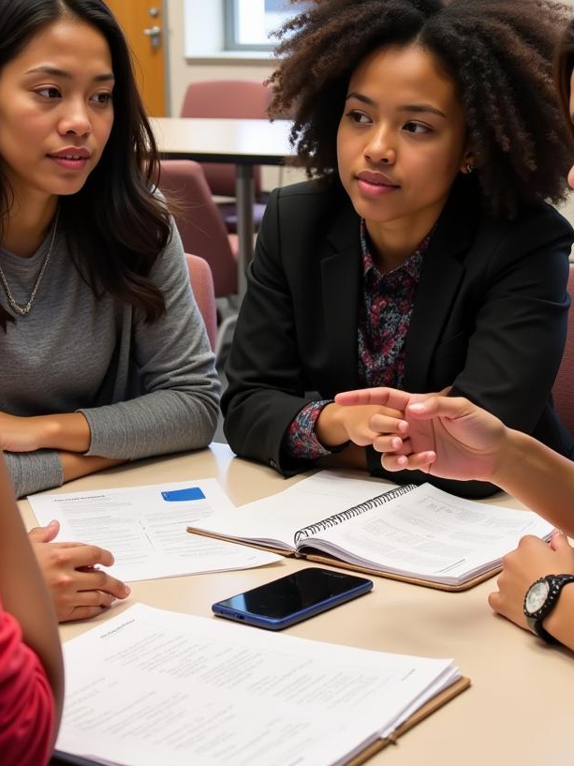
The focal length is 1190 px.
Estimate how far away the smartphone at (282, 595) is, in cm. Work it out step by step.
Opposite edges: (211, 609), (373, 584)
Actual size parallel to the image plane: about 18.0 cm
Size in the image = sqrt((373 - 211)^2 + (609 - 584)^2) = 164 px
Depth = focal length * actual size / size in the image = 1190 * 18.0 / 164 = 130.6 cm
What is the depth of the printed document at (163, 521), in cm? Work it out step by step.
Opposite edges: (29, 498), (281, 557)
Actual size parallel to the image plane: about 34.0 cm
Size in the image = sqrt((281 - 29)^2 + (557 - 498)^2) = 259 px
Depth = focal length * actual size / size in the image = 1190 * 34.0 / 259 = 156.2 cm
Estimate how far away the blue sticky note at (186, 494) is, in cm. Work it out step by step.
Opposite edges: (162, 497), (204, 492)
Actual size parallel to the image plane: about 6.0 cm
Size in the image = sqrt((204 - 162)^2 + (497 - 492)^2) = 42 px
Depth = focal length * actual size / size in the image = 1190 * 6.0 / 42 = 170.0 cm
